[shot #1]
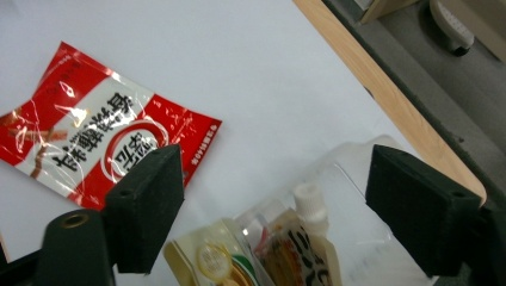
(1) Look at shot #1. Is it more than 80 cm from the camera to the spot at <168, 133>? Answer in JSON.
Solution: {"answer": false}
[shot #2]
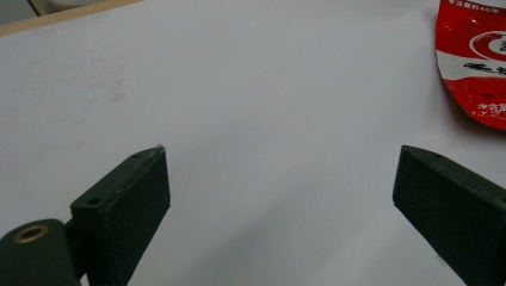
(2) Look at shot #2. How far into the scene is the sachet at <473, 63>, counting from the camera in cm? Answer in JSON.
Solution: {"answer_cm": 25.1}
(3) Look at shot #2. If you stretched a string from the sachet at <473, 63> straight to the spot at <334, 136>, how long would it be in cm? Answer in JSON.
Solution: {"answer_cm": 17.8}
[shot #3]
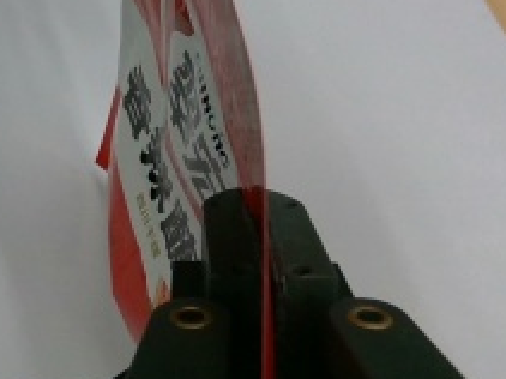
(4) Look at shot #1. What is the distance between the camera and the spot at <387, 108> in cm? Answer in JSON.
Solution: {"answer_cm": 44.6}
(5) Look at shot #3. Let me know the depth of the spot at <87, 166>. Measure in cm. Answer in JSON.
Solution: {"answer_cm": 29.3}
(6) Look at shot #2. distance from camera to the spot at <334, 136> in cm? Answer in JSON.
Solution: {"answer_cm": 19.7}
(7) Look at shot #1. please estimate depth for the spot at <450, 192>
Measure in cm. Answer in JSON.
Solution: {"answer_cm": 6.6}
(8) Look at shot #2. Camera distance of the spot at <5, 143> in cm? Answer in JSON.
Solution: {"answer_cm": 19.5}
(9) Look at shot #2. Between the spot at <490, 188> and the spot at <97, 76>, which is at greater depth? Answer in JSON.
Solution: {"answer": "spot at <97, 76>"}
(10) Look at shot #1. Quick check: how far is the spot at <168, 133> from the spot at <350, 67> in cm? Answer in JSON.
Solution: {"answer_cm": 34.0}
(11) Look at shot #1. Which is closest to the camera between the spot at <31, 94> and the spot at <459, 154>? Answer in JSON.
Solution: {"answer": "spot at <31, 94>"}
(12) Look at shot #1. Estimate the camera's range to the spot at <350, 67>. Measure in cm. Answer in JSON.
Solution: {"answer_cm": 46.7}
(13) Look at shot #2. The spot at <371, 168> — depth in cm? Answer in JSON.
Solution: {"answer_cm": 17.8}
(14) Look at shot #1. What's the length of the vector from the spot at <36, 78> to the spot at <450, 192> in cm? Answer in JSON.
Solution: {"answer_cm": 41.1}
